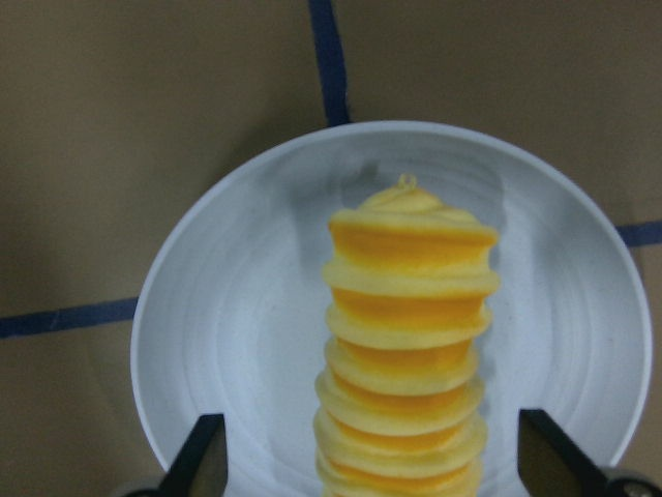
Operator: Estimate the distance between the camera and the spot at (208, 430).
Robot: approximately 0.132 m
Operator: Work out how far the spot at (152, 25) is from the camera's viewpoint.
Robot: approximately 0.177 m
Operator: Depth of the spot at (312, 209) from the viewer?
Robot: approximately 0.192 m
Operator: Tell me the depth offset from the spot at (578, 207) to the spot at (81, 251).
Robot: approximately 0.037 m
Operator: What depth does the camera see the spot at (106, 71) at?
Robot: approximately 0.183 m
